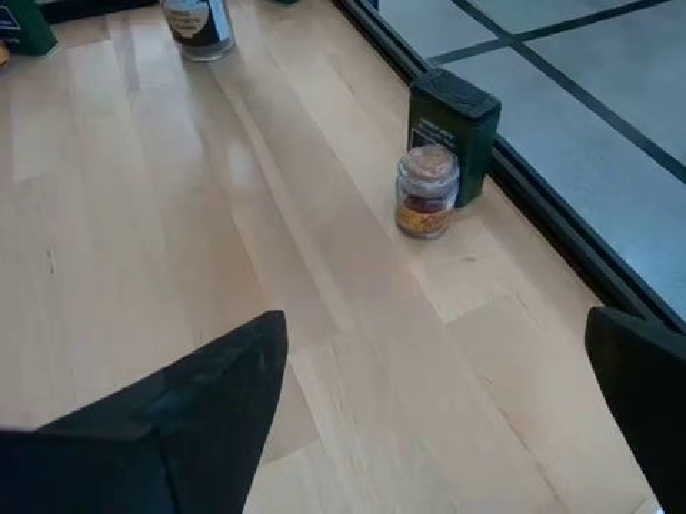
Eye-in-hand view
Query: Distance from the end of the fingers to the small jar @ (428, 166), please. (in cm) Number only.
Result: 19.9
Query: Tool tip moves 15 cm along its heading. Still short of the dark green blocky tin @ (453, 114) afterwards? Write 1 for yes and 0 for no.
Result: 1
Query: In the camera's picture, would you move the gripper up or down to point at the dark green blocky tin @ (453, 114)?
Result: up
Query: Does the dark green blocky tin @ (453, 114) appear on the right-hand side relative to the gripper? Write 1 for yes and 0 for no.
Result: 1
